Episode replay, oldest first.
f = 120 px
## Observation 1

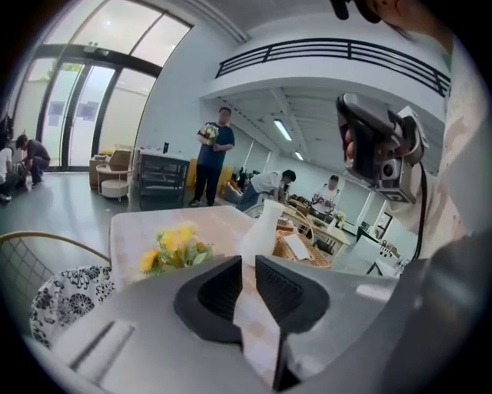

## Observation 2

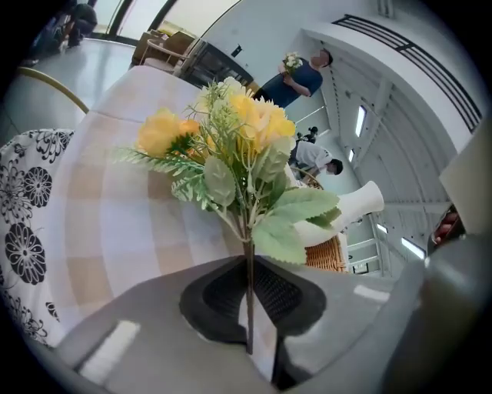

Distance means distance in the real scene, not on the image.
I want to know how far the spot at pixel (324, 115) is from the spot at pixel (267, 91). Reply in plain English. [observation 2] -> Somewhere around 411 centimetres.
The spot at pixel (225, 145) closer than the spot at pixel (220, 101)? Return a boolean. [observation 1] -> True
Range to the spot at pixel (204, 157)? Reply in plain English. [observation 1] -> About 165 centimetres.
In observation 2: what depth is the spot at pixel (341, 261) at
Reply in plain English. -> Looks like 19 centimetres.
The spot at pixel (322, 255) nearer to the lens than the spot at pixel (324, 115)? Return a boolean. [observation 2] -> True
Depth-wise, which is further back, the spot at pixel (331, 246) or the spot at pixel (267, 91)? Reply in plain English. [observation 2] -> The spot at pixel (267, 91) is further.
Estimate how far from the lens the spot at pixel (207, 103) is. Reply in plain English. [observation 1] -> I'd estimate 252 centimetres.
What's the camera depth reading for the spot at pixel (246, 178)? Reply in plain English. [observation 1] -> Roughly 481 centimetres.
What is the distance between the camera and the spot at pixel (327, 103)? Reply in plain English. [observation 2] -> Roughly 289 centimetres from the viewpoint.
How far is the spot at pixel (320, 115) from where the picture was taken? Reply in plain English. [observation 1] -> Depth: 192 centimetres.
